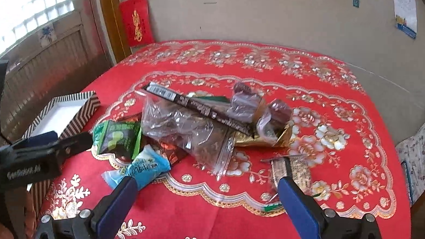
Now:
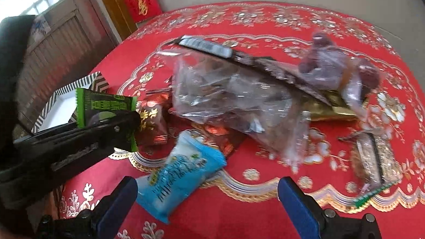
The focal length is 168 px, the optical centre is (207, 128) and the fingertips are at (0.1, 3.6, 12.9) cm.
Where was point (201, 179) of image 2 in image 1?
[153, 176]
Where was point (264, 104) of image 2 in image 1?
[195, 131]
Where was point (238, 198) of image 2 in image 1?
[175, 192]
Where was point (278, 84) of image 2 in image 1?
[205, 118]
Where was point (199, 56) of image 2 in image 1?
[157, 98]
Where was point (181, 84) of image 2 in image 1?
[146, 113]
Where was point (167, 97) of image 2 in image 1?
[137, 120]
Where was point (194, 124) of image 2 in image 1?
[153, 140]
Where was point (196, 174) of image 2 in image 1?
[150, 172]
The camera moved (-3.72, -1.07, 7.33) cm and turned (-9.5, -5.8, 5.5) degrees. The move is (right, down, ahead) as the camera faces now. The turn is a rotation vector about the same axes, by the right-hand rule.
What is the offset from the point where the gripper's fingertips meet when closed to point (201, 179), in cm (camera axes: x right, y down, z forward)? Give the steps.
In image 1: (153, 176)
Lens distortion: too large to triangulate
Estimated depth ≈ 13.0 cm
Right of the camera = (x - centre x) · depth / focal length = (201 - 207) · 13.0 / 168 = -0.5 cm
Down from the camera = (y - centre y) · depth / focal length = (179 - 128) · 13.0 / 168 = 3.9 cm
From the fingertips = (right, down, depth) - fingertips = (-0.5, 3.9, 13.0) - (0.1, 3.6, 12.9) = (-0.6, 0.3, 0.1) cm
Between the fingers? yes
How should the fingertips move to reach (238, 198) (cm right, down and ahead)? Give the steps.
In image 1: (175, 192)
Lens distortion: too large to triangulate
Estimated depth ≈ 12.5 cm
Right of the camera ≈ 2.5 cm
Down from the camera ≈ 5.6 cm
From the fingertips = (right, down, depth) - fingertips = (2.5, 5.6, 12.5) - (0.1, 3.6, 12.9) = (2.4, 2.0, -0.4) cm
Between the fingers? no
